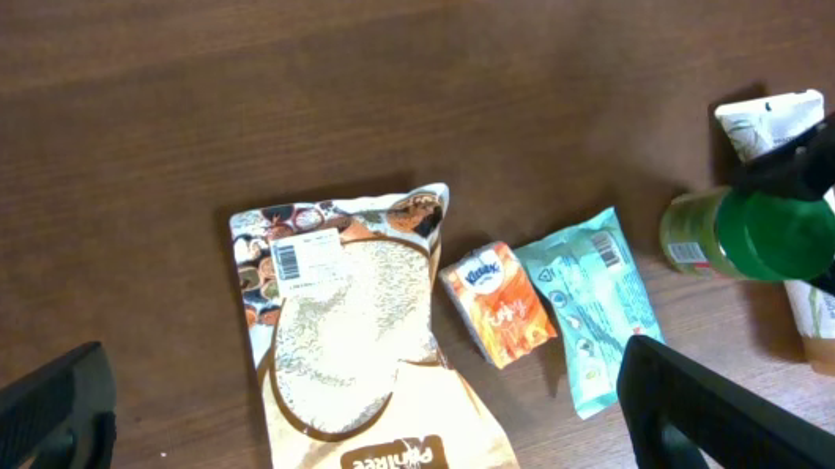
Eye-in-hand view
Q1. Comparing the barcode seen at column 605, row 246 with the printed white label seen at column 308, row 255, which one lies closer to the fingertips of the gripper?
A1. the printed white label

Q2. hey, in this photo is the green lid seen at column 775, row 232 on the left or right side of the barcode seen at column 605, row 246?
A2. right

Q3. Does forward motion of 0.1 m put the gripper's fingertips on the near side of the point level with the green lid seen at column 775, row 232?
A3. yes

